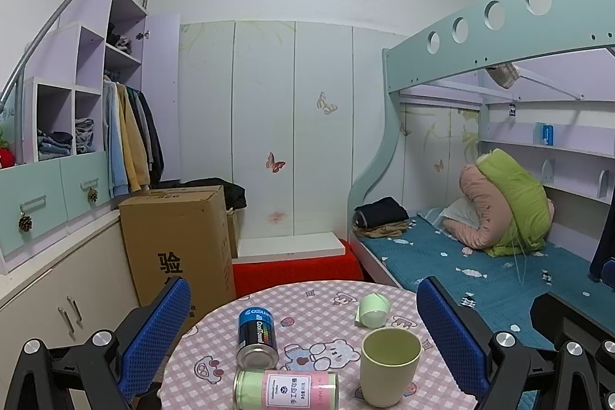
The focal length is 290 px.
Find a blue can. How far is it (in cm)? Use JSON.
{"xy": [255, 352], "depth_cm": 38.0}
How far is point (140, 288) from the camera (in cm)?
113.9
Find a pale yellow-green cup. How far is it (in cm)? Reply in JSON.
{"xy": [402, 346], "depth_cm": 33.8}
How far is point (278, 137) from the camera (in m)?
1.814
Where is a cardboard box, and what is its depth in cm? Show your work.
Location: (234, 232)
Endpoints: (231, 209), (237, 258)
Apparent size = sqrt((237 - 231)^2 + (258 - 209)^2) = 49 px
Physical size ≈ 28.2 cm
Depth = focal length * physical size / apparent size = 290 * 28.2 / 49 = 166.9 cm
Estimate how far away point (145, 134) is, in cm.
140.3
